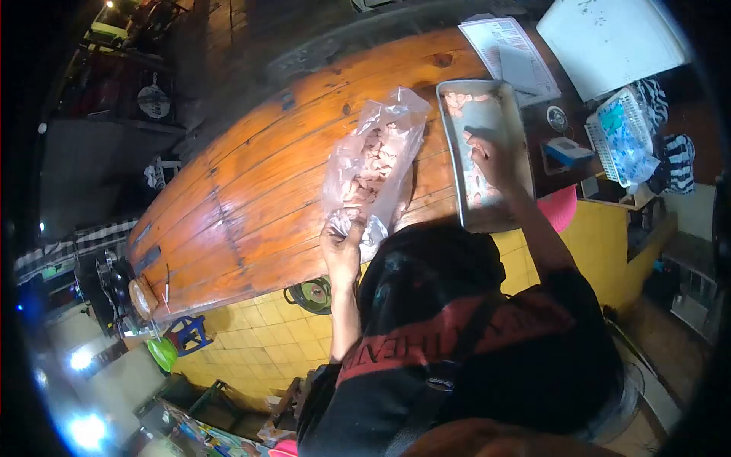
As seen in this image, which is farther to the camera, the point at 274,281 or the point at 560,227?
the point at 560,227

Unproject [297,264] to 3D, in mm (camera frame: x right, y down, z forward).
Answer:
(-217, 98, 645)

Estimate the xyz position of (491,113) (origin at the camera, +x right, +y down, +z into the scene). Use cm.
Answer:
(30.1, -29.8, 49.2)

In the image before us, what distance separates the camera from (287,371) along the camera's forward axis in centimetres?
164.6

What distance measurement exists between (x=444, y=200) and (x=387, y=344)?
0.41 meters

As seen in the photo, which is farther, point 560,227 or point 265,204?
point 560,227

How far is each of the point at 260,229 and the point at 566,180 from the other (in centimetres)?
89.8

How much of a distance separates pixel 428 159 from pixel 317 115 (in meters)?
0.32

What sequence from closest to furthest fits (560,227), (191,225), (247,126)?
(247,126)
(191,225)
(560,227)

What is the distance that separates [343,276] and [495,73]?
629 millimetres

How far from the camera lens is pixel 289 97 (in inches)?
22.07

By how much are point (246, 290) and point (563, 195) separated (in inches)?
55.17

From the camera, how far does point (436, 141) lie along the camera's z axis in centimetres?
54.1

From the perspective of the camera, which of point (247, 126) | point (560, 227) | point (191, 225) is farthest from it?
point (560, 227)

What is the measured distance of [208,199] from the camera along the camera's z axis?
65.2 cm

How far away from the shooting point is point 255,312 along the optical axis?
1613mm

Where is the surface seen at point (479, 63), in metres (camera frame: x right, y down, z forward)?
(0.287, -0.452, 0.470)

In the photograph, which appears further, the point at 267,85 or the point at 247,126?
the point at 267,85

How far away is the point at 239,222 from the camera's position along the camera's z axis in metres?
0.65

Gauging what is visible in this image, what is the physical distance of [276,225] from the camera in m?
0.64

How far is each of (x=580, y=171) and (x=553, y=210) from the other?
1.727ft

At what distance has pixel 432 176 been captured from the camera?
1.833ft

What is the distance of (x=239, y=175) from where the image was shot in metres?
0.62
